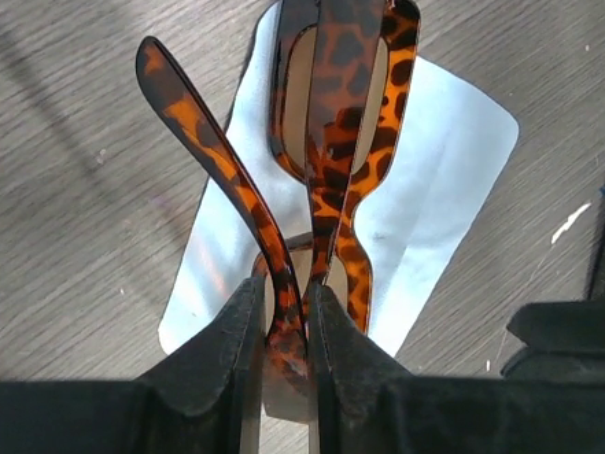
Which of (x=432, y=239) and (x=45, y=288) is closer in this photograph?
(x=45, y=288)

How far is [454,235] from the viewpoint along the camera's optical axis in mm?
251

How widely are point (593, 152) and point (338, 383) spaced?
25.5 cm

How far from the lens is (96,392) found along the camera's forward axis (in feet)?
0.11

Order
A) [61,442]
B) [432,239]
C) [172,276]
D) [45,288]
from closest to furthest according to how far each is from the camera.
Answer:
[61,442]
[45,288]
[172,276]
[432,239]

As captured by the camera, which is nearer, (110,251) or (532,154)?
(110,251)

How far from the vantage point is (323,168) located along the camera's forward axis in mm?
165

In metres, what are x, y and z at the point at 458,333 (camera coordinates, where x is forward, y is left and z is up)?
(0.282, -0.082, -0.056)

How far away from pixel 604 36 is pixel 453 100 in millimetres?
91

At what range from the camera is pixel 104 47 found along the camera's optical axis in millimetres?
151

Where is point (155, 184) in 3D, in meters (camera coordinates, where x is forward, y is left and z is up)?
(0.174, 0.048, 0.014)

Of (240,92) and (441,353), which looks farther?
(441,353)

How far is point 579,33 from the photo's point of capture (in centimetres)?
24.1

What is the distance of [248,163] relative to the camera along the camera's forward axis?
18.7 centimetres

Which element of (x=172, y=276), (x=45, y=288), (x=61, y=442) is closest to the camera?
(x=61, y=442)

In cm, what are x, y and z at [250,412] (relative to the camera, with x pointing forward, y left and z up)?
(9.8, 1.0, -3.4)

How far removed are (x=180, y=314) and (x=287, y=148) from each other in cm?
7.4

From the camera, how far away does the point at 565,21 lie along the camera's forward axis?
23.4cm

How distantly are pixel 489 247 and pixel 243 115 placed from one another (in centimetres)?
15.0

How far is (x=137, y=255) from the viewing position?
0.591 ft

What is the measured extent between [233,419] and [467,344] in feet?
0.80

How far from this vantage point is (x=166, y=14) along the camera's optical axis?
15.6 centimetres

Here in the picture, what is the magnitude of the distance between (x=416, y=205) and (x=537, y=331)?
75 millimetres
